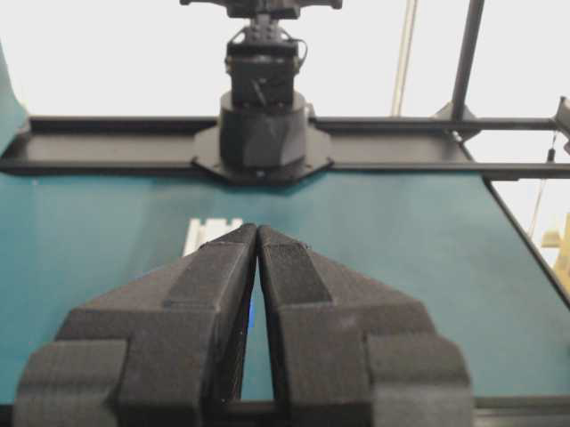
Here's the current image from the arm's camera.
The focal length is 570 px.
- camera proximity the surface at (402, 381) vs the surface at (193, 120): the surface at (402, 381)
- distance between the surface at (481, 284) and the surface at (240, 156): 367 millimetres
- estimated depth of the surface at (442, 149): 901 millimetres
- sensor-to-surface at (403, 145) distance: 913 millimetres
